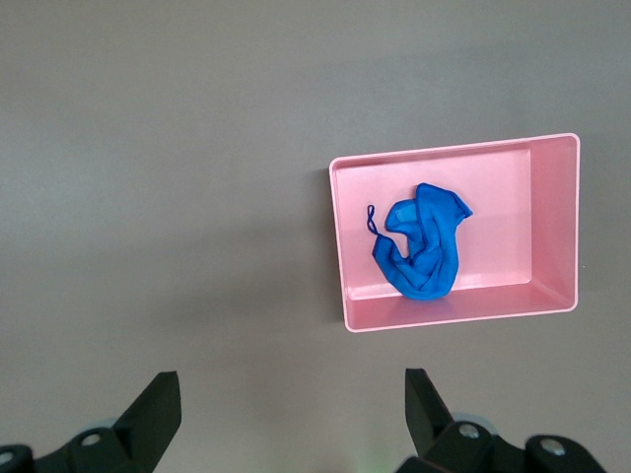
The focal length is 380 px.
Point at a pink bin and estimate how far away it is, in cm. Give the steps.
Pixel: (552, 228)
Opposite edges: (453, 146), (471, 319)
Size in the image = sqrt((471 - 453)^2 + (319 - 146)^2) = 174 px
Actual size ≈ 25.8 cm
Depth = focal length * actual size / size in the image = 380 * 25.8 / 174 = 56.3 cm
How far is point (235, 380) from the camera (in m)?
0.660
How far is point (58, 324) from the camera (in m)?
0.647
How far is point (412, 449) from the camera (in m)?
0.680
